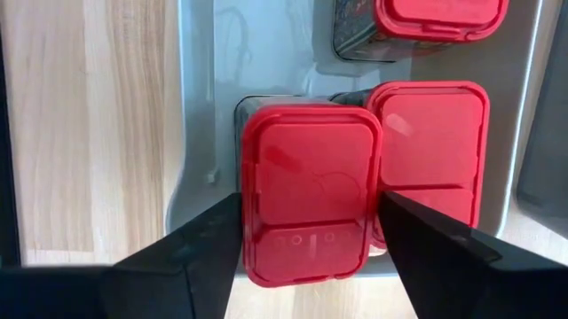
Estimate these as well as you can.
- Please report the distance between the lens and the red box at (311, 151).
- About 9.6 centimetres from the camera.
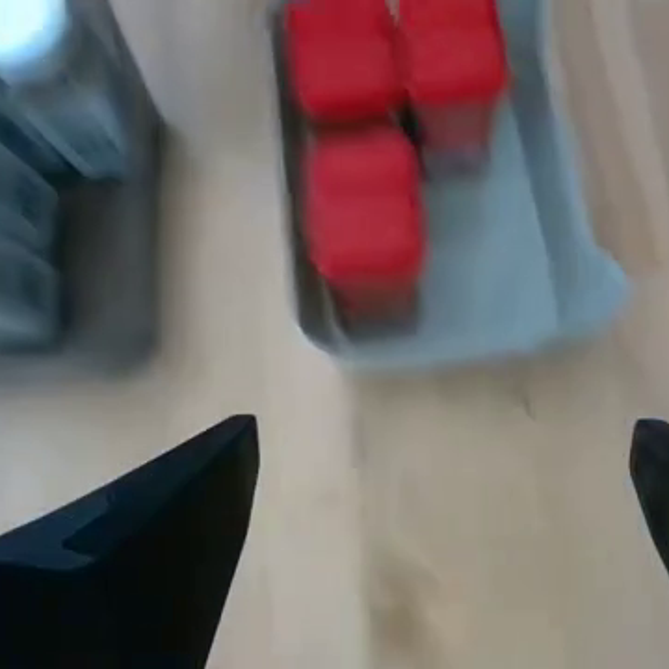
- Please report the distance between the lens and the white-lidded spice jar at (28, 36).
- About 25.0 centimetres from the camera.
